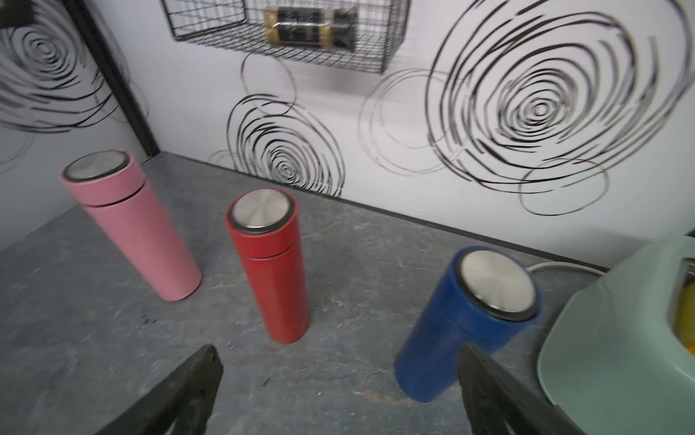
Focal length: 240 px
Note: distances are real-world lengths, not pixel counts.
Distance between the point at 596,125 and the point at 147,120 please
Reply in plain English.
Close to 97.7 cm.

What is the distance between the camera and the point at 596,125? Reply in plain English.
The camera is 36.1 cm from the point at 596,125.

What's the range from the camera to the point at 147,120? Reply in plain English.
It's roughly 67.4 cm from the lens.

